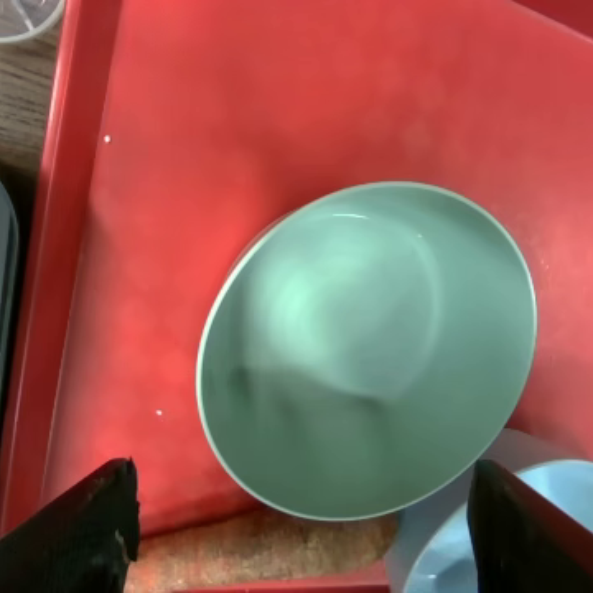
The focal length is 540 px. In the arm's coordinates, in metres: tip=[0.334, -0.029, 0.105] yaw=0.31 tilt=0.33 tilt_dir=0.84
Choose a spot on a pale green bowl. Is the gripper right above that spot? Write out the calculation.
Pale green bowl: pixel (369, 338)
Where the gripper would land: (222, 310)
Gap right in the picture: about 0.062 m
Gap up in the picture: about -0.020 m
Picture right, in the arm's axes = (cos(yaw), sin(yaw)) = (cos(0.31), sin(0.31)) = (0.952, 0.305)
Picture up, in the arm's axes = (-sin(yaw), cos(yaw)) = (-0.305, 0.952)
Move = gap right * picture right + gap up * picture up = 0.062 * (0.952, 0.305) + (-0.020) * (-0.305, 0.952) = (0.065, 0.000) m
Target = tip + move = (0.334, -0.029) + (0.065, 0.000) = (0.399, -0.029) m
Distance to move = sqrt(0.065^2 + 0.000^2) = 0.065 m
Lined up (within 0.02 m)? 0.065 >= 0.02, so no
